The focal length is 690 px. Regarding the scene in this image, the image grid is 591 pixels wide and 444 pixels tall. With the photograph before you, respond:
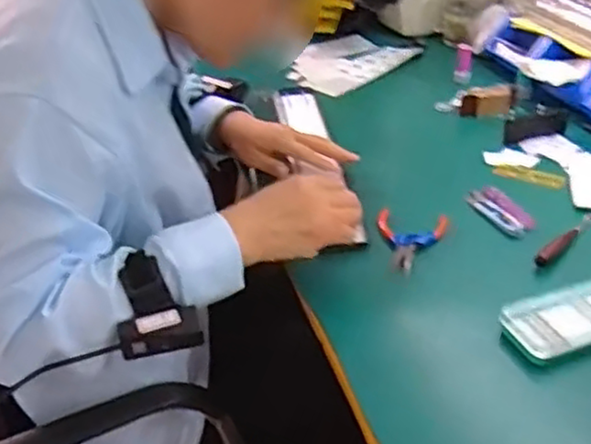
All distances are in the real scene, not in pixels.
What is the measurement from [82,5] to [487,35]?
2.434 ft

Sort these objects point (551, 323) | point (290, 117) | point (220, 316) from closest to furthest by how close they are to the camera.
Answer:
point (551, 323) < point (220, 316) < point (290, 117)

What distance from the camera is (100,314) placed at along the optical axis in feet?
1.965

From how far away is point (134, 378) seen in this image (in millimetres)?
763

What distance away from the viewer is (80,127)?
0.618 metres

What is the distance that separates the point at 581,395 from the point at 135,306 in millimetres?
443

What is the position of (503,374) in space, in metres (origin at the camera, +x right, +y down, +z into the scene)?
(0.219, 0.160, 0.728)

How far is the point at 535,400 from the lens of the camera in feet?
2.342

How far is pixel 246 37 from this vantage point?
0.707 meters

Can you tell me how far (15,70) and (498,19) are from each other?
833mm

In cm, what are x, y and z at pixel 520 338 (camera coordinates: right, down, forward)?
(18.8, 9.7, 57.7)

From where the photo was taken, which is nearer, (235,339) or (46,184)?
(46,184)

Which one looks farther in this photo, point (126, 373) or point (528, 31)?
point (528, 31)

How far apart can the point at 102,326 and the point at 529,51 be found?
2.619 ft

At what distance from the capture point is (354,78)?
1.172 meters

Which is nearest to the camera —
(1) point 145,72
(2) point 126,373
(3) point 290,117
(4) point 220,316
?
(1) point 145,72

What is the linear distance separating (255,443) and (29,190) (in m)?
0.451

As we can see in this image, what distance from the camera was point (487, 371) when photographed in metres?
0.733

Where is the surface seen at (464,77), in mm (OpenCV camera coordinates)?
(268, -229, 1102)

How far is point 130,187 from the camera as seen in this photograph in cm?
68.9

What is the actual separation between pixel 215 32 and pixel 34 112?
0.638 ft

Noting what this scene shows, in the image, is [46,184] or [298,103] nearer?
[46,184]

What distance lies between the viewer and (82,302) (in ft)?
1.964
